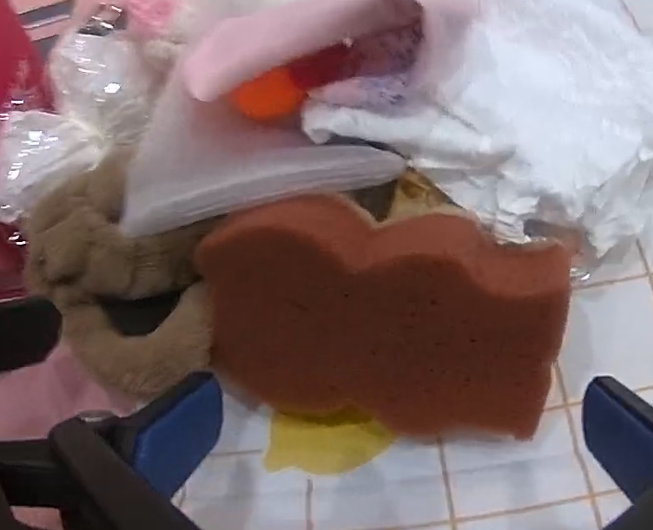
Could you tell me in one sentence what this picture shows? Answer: A gripper with blue pads reaches toward a reddish-brown sponge lying among a fuzzy brown item, crumpled white material and plastic wrapping on a white surface with a grid pattern.
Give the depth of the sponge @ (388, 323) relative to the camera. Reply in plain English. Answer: Roughly 0.198 metres.
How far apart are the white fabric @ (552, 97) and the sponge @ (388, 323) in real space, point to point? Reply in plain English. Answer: About 0.100 metres, straight-line.
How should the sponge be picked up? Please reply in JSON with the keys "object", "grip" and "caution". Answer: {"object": "sponge", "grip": "squeeze gently from two opposite sides", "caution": "it is soft, so avoid crushing it or dragging nearby items along"}
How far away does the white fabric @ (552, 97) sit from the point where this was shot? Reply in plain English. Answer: The white fabric @ (552, 97) sits about 0.216 metres away.
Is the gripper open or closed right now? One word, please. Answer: Open
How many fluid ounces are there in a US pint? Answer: 16 fluid ounces
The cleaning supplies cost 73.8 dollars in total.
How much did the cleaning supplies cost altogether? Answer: The cleaning supplies cost 73.8 dollars in total.
